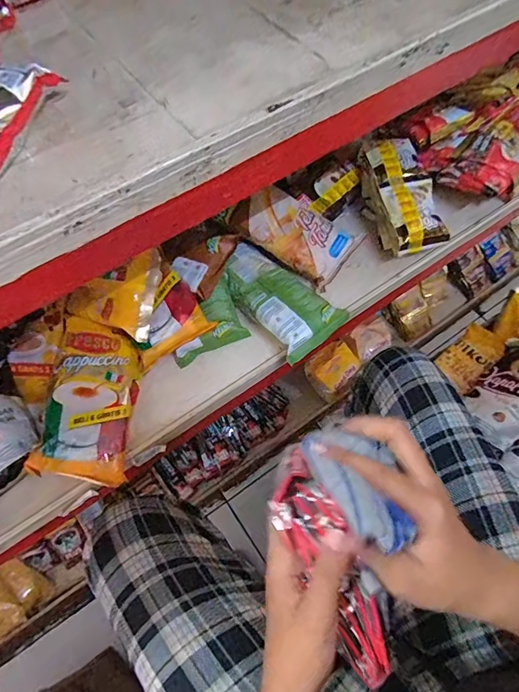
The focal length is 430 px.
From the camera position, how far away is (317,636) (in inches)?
10.63

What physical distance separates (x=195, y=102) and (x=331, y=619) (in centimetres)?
38.7

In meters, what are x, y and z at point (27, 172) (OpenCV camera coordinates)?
(-0.169, -0.126, 0.310)

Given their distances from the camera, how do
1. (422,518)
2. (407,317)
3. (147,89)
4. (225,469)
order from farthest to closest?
(407,317), (225,469), (147,89), (422,518)

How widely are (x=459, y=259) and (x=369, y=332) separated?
1.287ft

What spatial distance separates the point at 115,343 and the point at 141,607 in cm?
34.5

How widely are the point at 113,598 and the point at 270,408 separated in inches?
24.48

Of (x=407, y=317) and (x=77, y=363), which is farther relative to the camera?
(x=407, y=317)

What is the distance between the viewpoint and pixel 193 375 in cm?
67.1

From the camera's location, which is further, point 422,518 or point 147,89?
point 147,89

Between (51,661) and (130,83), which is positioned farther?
(51,661)

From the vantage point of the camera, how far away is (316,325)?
0.645m

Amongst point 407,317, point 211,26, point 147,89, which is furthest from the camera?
point 407,317

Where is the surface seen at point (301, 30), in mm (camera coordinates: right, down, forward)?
(38, -286, 385)

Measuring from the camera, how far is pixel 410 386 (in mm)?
553

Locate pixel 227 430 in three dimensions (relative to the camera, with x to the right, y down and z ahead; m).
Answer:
(-0.073, 0.195, 0.977)

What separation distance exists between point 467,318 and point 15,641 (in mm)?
1427

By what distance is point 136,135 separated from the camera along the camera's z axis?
0.325 meters

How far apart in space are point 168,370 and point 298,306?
9.07 inches

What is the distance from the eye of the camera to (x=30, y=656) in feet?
3.139

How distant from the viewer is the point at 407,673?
0.395 metres

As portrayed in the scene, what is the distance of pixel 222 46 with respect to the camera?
37.8cm

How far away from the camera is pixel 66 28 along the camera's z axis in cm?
39.8
